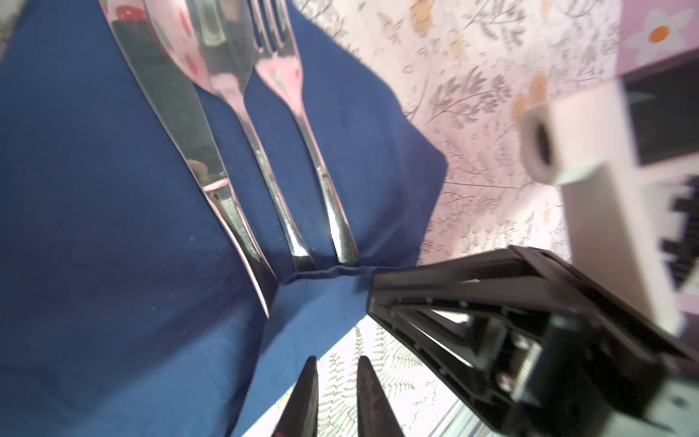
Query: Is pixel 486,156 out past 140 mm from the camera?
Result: Yep
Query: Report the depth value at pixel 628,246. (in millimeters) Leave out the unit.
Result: 89
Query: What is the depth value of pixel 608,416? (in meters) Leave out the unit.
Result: 0.079
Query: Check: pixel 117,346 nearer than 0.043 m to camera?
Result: Nope
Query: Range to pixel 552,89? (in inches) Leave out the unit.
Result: 10.1
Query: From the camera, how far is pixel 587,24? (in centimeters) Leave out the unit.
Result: 27.6
